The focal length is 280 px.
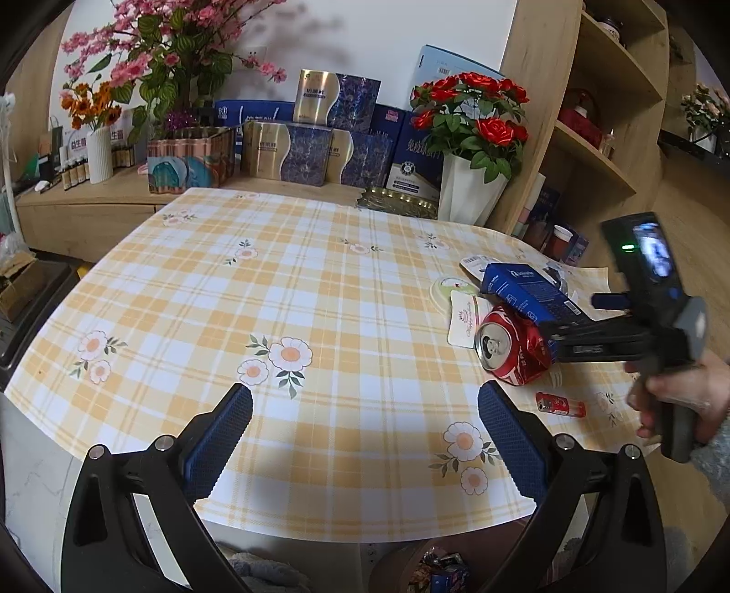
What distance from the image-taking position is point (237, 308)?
0.27 meters

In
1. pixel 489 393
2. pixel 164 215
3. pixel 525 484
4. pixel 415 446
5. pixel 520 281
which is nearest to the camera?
pixel 525 484

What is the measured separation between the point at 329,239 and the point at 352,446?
0.32 m

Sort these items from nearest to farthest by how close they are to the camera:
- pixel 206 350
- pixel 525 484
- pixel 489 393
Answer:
pixel 525 484 → pixel 489 393 → pixel 206 350

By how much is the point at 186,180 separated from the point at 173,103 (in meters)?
0.36

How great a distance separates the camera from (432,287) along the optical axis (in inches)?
14.79

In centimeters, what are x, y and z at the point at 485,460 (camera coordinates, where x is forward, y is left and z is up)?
(19.8, -10.6, -13.6)

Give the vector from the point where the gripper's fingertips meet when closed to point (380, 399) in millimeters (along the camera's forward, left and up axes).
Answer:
(100, -15, -47)

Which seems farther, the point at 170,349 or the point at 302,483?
the point at 170,349

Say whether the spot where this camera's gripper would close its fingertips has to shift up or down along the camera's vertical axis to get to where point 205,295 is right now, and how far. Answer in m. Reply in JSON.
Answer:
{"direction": "up", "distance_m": 0.044}

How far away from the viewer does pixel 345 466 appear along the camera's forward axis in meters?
0.18

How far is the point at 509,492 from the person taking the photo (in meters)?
0.17

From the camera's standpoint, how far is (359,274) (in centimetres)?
37.0

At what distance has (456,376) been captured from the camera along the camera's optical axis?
26.8 cm

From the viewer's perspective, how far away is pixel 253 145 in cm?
64.3

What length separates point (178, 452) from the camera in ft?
0.20

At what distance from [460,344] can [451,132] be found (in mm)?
472

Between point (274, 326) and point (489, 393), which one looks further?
point (274, 326)

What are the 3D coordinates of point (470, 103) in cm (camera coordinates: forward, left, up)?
(46.8, -23.6, 43.7)

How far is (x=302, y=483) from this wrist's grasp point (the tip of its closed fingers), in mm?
102

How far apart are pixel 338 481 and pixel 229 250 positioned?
0.31 meters

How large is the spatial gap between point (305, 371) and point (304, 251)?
202 mm

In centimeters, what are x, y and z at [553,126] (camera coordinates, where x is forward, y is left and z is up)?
(43.5, -43.5, 40.5)

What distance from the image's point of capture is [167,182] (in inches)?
20.37

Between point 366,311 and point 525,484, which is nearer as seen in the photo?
point 525,484

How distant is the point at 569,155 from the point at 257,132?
1.06 m

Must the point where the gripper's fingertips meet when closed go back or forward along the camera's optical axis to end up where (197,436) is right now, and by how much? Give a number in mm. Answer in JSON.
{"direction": "back", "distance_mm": 64}
